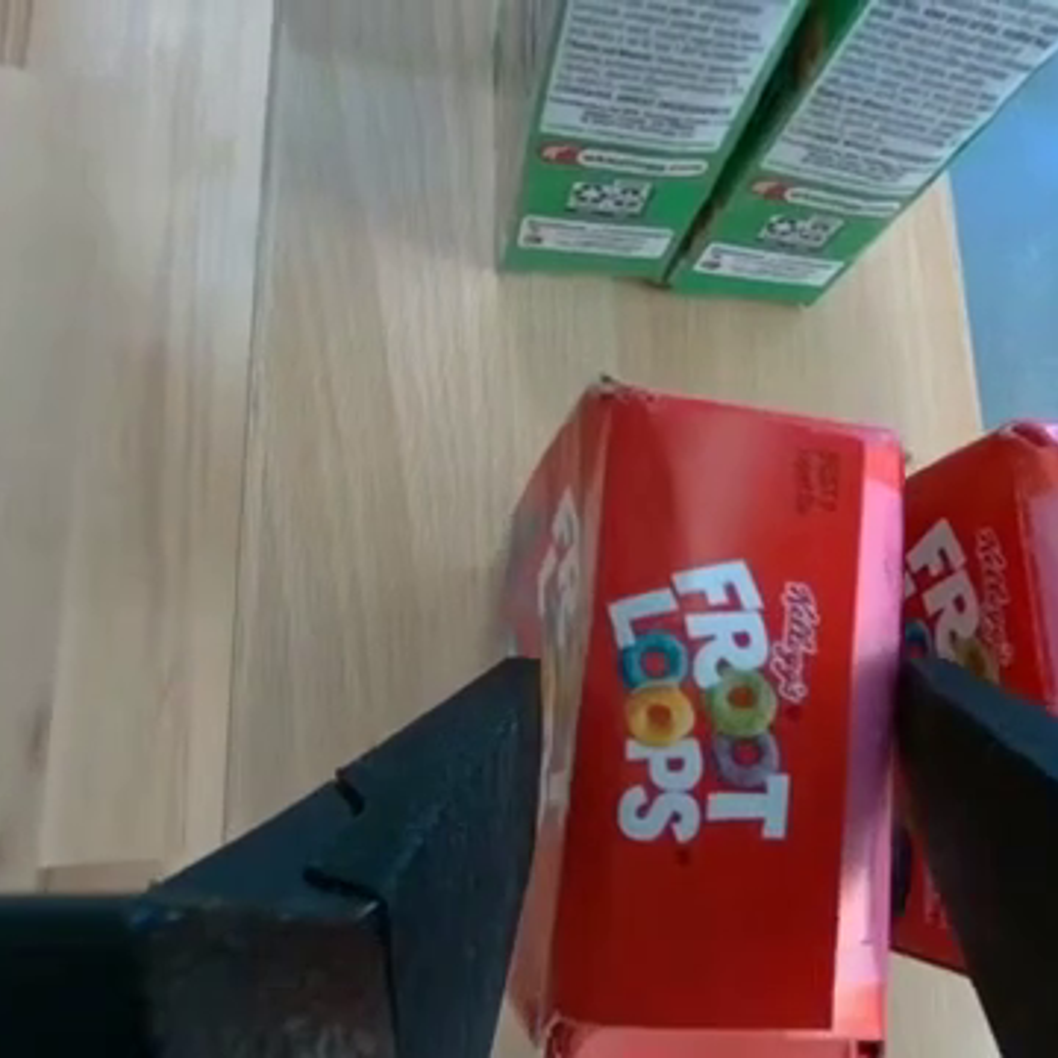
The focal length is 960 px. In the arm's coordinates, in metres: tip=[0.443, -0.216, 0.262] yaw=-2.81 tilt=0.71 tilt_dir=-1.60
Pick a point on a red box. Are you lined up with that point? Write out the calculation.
Red box: at (709, 747)
Where the gripper would land if lowered straight down: (733, 691)
Gap right in the image ≈ -0.007 m
Gap up in the image ≈ -0.007 m
Image right, in the arm's axes = (cos(yaw), sin(yaw)) = (cos(-2.81), sin(-2.81)) = (-0.946, -0.326)
Image up, in the arm's axes = (-sin(yaw), cos(yaw)) = (0.326, -0.946)
Move = gap right × image right + gap up × image up = -0.007 × (-0.946, -0.326) + (-0.007) × (0.326, -0.946) = (0.004, 0.009) m
Goal = tip + move = (0.443, -0.216) + (0.004, 0.009) = (0.447, -0.207) m
Distance to move = √(0.004² + 0.009²) = 0.010 m
Lined up (within 0.02 m)? 0.010 < 0.02, so yes
